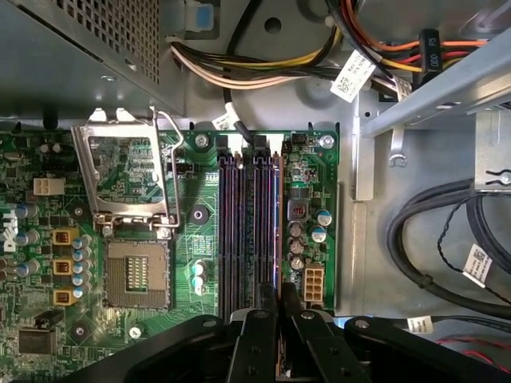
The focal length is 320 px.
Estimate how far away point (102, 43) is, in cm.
10.4
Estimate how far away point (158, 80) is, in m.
0.15
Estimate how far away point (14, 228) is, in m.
0.20
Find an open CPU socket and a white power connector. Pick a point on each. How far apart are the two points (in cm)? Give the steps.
Open CPU socket: pixel (137, 270), depth ≈ 18.9 cm
White power connector: pixel (312, 283), depth ≈ 17.2 cm
Offset in the image plane ≈ 10.2 cm
Depth offset = 18.9 - 17.2 = 1.7 cm
Straight-line distance = √(offset in the image plane² + depth offset²) = √(10.2² + 1.7²) = 10.3 cm
